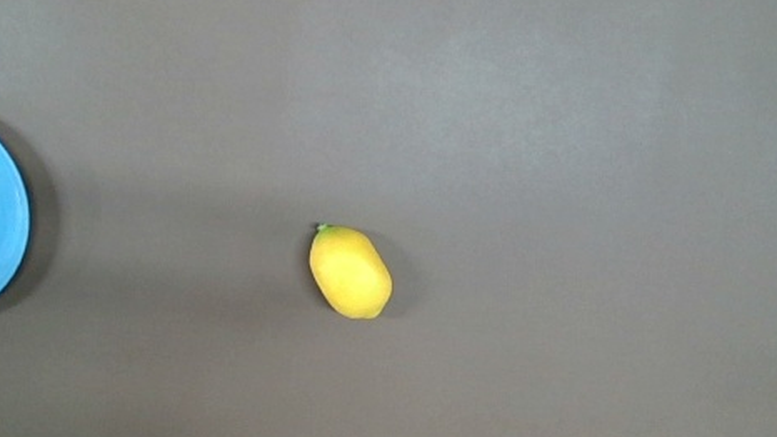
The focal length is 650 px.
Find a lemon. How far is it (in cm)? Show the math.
Position in the image: (352, 274)
Edge pixels: (321, 224), (375, 315)
Size in pixels = sqrt((375 - 321)**2 + (315 - 224)**2) = 106 px
Physical size ~ 9.3 cm
Depth = focal length * physical size / size in pixels = 650 * 9.3 / 106 = 57.0 cm
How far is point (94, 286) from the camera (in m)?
0.595
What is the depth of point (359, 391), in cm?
61.2
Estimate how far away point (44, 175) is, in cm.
58.0
